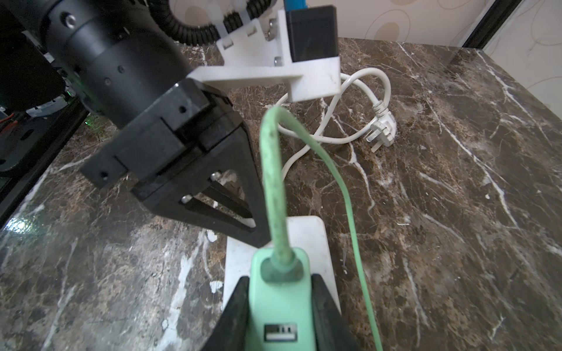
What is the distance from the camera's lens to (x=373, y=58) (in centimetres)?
38.0

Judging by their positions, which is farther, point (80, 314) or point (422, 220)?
point (422, 220)

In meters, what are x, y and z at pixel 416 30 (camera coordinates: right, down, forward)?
(0.327, -0.322, 0.471)

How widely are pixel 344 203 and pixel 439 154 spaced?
15.7 centimetres

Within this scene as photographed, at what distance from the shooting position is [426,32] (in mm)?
475

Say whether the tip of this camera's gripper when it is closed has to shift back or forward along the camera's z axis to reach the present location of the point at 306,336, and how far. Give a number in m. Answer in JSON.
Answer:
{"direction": "back", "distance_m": 0.024}

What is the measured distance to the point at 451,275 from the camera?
0.577 ft

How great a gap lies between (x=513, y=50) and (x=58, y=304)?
0.787m

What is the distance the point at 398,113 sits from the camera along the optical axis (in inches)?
11.63

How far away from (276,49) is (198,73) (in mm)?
50

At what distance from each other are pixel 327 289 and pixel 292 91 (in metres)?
0.103

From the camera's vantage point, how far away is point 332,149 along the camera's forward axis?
0.807 ft

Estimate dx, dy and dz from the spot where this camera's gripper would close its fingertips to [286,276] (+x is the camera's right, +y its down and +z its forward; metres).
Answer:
(0.002, -0.014, -0.019)

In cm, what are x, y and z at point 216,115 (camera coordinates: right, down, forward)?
(-3.3, -2.8, 10.1)

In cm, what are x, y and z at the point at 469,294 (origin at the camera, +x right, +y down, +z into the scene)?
(16.3, 9.6, 16.9)

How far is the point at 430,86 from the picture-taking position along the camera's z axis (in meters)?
0.342

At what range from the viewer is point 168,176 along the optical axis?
104mm

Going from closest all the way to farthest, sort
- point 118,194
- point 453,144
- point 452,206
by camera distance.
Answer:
point 118,194 → point 452,206 → point 453,144

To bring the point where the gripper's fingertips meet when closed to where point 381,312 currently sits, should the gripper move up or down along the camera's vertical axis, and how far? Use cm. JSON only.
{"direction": "down", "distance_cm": 5.2}

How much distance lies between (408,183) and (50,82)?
42.8cm

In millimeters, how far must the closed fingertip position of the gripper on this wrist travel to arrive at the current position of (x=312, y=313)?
23

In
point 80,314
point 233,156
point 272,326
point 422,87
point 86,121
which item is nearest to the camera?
point 272,326

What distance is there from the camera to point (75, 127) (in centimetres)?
23.6

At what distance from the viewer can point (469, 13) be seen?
446 mm

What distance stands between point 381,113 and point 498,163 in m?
0.174

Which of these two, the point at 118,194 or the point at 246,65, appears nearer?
the point at 246,65

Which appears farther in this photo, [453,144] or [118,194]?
[453,144]
